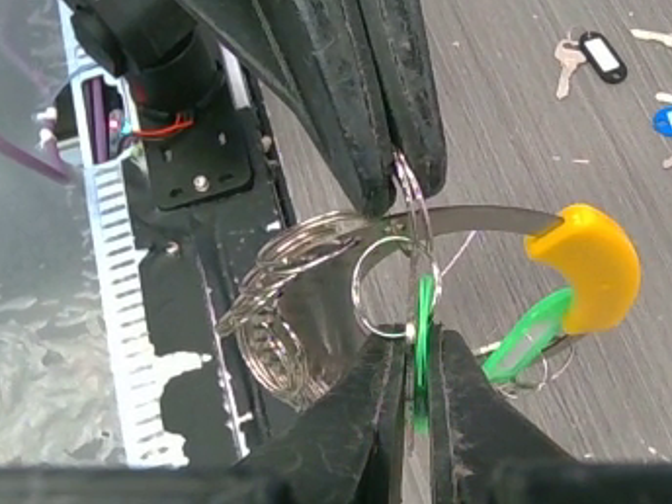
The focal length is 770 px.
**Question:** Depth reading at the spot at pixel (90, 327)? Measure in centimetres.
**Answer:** Seen from the camera, the spot at pixel (90, 327) lies at a depth of 52.2 cm.

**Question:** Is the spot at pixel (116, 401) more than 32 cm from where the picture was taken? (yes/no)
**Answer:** Yes

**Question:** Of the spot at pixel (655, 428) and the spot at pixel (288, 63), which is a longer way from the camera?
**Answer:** Between the spot at pixel (655, 428) and the spot at pixel (288, 63), the greater distance from the camera belongs to the spot at pixel (655, 428).

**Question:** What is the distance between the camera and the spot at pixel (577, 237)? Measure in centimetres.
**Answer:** From the viewpoint of this photo, the spot at pixel (577, 237) is 15.0 cm away.

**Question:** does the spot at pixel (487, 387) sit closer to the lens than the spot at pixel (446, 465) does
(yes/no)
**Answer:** No

